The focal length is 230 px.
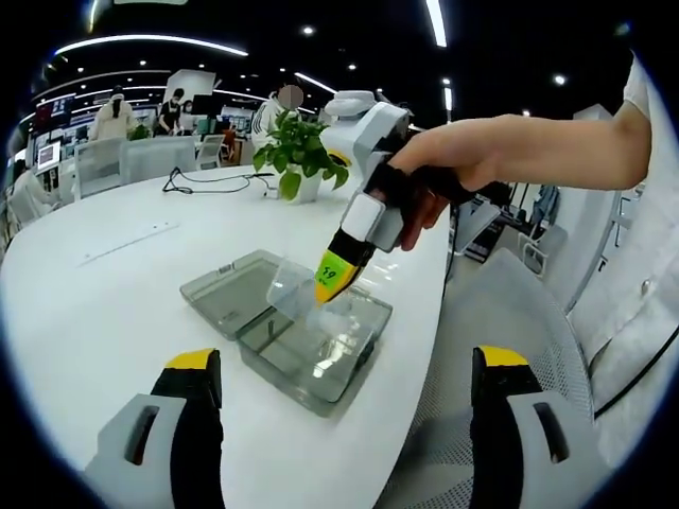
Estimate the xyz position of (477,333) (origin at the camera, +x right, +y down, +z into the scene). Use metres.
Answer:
(0.183, 0.110, 0.253)

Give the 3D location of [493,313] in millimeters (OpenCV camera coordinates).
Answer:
(209, 84, 255)

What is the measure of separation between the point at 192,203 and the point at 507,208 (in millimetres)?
3710

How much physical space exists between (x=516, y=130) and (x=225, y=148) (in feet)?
14.894

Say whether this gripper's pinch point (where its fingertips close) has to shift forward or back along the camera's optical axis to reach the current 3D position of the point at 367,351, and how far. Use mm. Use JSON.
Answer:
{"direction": "forward", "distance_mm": 94}

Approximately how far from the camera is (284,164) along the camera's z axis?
0.622 meters

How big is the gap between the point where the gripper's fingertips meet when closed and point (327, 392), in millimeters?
118

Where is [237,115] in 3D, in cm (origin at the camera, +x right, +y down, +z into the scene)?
(-251.5, -323.9, 405.5)

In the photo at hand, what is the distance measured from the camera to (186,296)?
21.7 centimetres

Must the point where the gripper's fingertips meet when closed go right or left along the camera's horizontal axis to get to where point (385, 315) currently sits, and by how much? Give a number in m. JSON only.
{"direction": "right", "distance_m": 0.048}

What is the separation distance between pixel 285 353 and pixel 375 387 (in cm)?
10.7

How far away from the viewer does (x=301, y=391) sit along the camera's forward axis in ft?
0.521

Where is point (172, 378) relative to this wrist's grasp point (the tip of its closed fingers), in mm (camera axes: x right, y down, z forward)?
(-67, -12, -61)

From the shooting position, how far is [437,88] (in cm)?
331.4

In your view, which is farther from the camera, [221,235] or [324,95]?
[324,95]

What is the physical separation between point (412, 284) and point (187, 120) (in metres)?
4.210

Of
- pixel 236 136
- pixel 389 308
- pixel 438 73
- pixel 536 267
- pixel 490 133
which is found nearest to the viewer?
pixel 490 133

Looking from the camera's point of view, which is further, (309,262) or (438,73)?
(438,73)

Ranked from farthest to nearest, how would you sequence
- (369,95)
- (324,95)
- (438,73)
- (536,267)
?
(324,95) → (438,73) → (536,267) → (369,95)

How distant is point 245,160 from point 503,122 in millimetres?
4642

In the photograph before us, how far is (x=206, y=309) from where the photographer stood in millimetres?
215

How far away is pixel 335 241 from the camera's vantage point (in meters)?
0.167

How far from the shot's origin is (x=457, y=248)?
1.262 metres

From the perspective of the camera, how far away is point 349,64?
324.1cm

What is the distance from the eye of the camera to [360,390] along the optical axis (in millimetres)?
207

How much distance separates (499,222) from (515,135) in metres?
2.977
